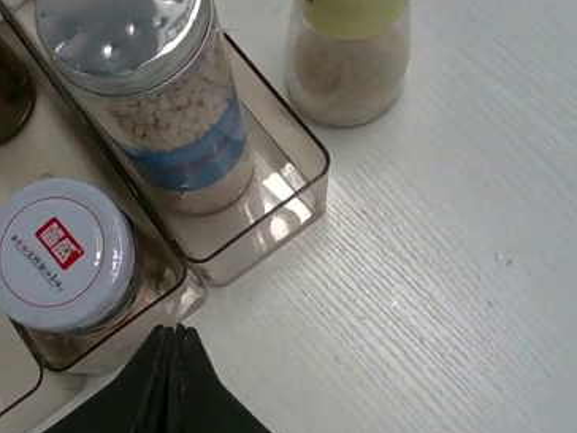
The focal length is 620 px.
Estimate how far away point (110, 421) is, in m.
0.089
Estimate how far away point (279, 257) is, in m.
0.328
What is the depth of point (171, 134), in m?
0.239
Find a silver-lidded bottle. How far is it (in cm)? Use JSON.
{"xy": [126, 8], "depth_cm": 19.5}
